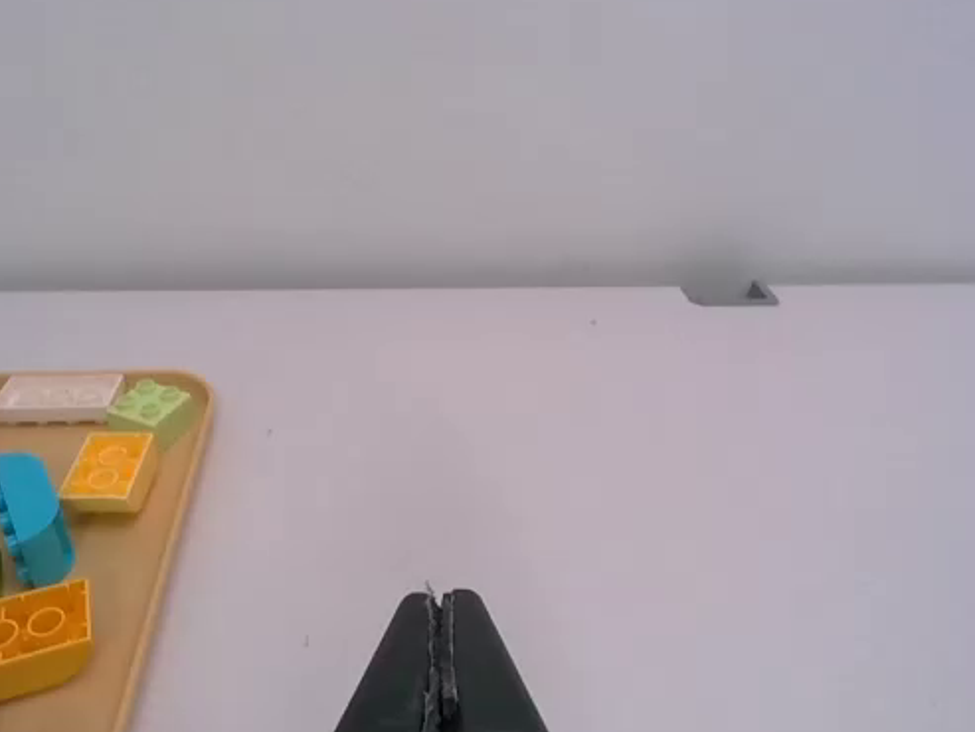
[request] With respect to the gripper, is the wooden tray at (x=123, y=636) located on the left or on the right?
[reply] left
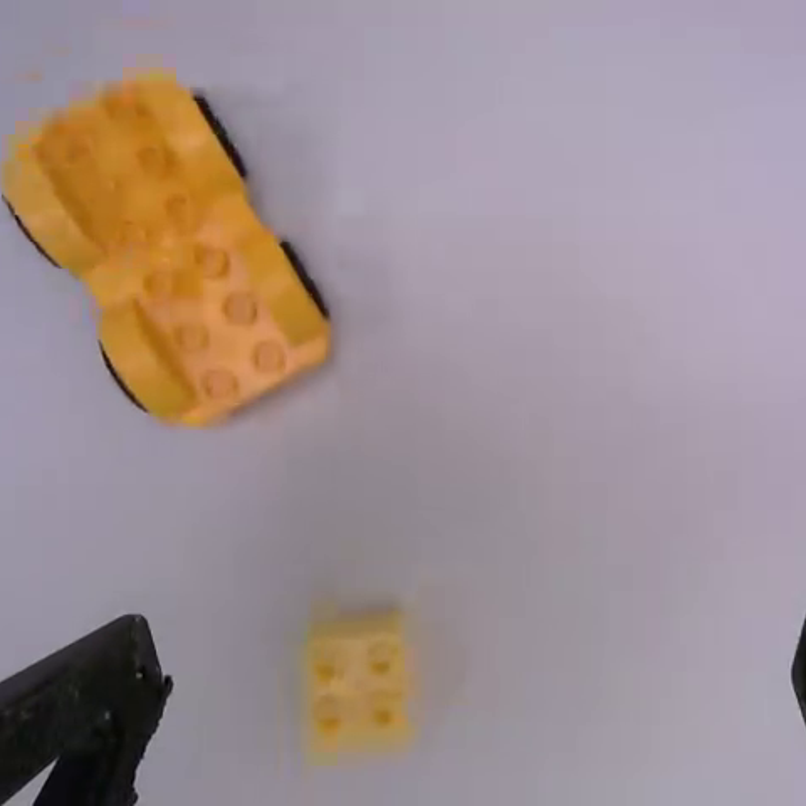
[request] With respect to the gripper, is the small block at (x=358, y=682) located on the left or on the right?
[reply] left
